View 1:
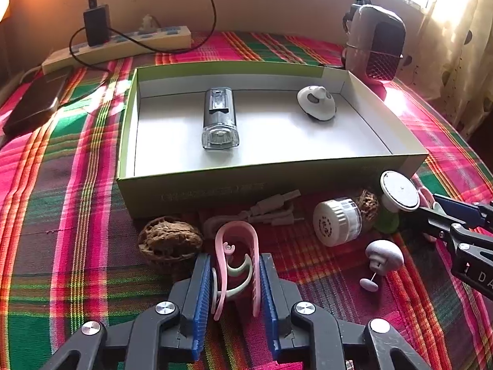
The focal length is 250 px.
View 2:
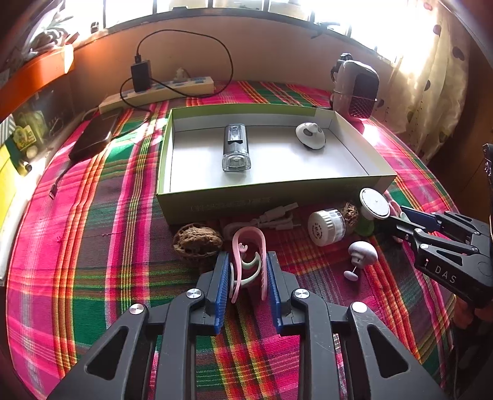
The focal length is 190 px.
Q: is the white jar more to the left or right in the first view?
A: Right.
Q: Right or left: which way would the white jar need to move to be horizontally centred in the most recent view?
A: Left.
